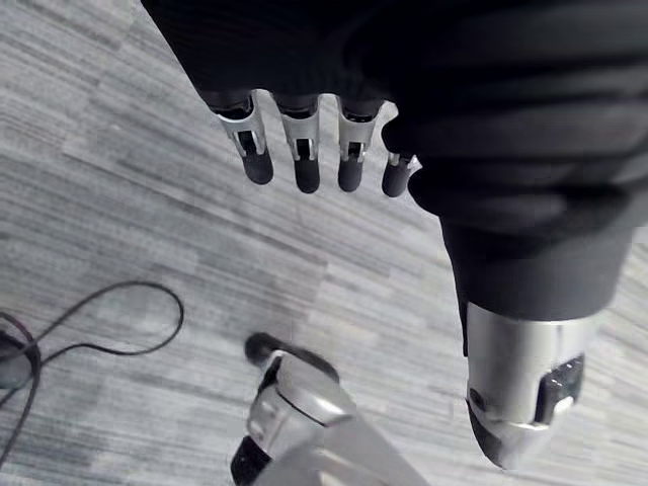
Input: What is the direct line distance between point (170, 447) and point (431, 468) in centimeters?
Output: The 3D distance between point (170, 447) and point (431, 468) comes to 52.9 cm.
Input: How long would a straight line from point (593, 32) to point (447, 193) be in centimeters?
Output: The segment joining point (593, 32) and point (447, 193) has a length of 4.2 cm.
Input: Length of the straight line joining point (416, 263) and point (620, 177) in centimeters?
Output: Point (416, 263) and point (620, 177) are 60.1 cm apart.
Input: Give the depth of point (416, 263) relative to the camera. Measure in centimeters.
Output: The camera is separated from point (416, 263) by 66.5 cm.
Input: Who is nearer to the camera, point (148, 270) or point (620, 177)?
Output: Between point (148, 270) and point (620, 177), the one closer to the camera is point (620, 177).
